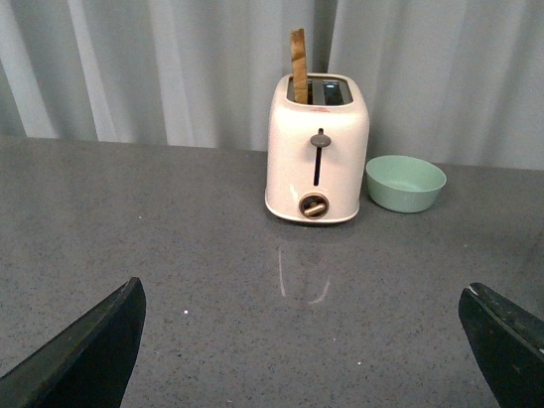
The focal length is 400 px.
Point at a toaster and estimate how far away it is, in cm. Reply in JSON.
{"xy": [318, 138], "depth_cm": 46.2}
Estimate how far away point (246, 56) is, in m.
0.694
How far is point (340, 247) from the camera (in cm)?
52.2
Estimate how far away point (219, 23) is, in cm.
67.7
